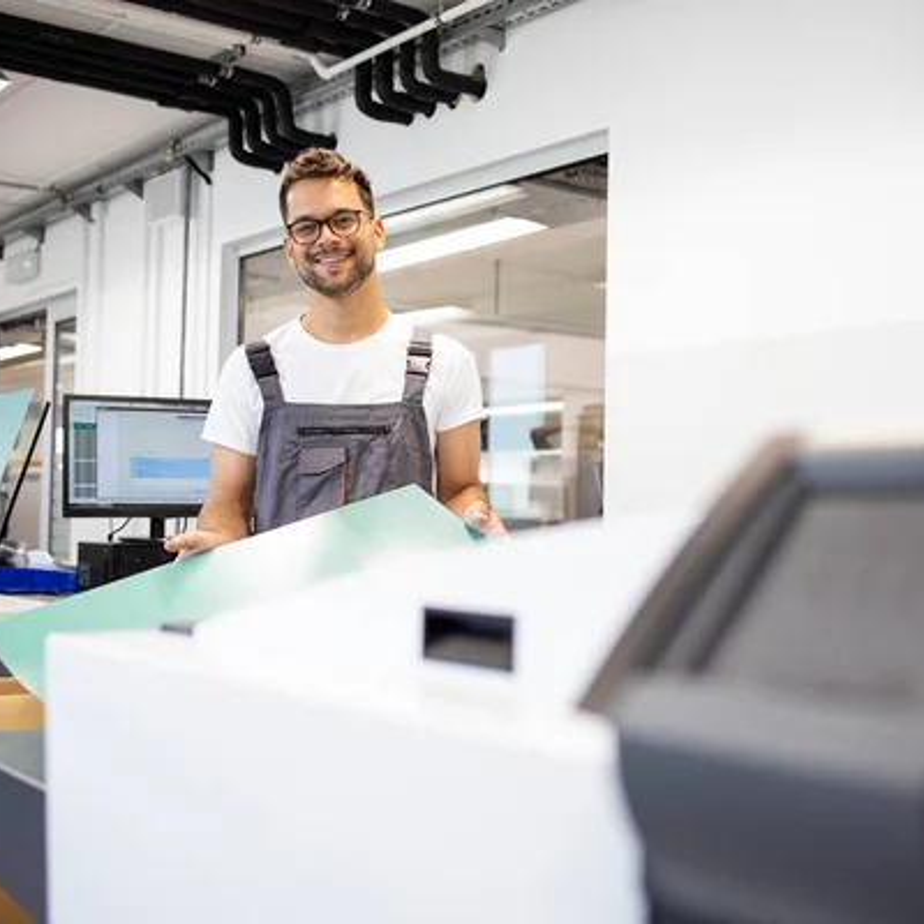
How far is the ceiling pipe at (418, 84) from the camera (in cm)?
341.4
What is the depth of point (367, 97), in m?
3.54
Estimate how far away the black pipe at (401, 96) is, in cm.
349.2
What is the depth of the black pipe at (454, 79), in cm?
332.4
